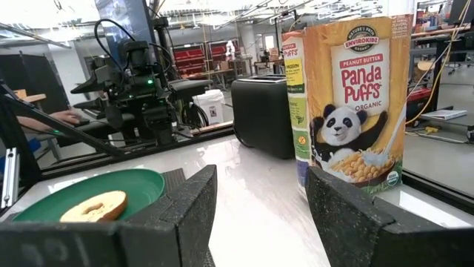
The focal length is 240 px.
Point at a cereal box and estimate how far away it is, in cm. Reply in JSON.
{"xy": [346, 55], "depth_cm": 30.9}
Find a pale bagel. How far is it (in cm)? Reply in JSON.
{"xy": [102, 208], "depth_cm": 40.6}
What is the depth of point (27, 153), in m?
0.652
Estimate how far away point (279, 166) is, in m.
0.539
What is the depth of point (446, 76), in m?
3.199
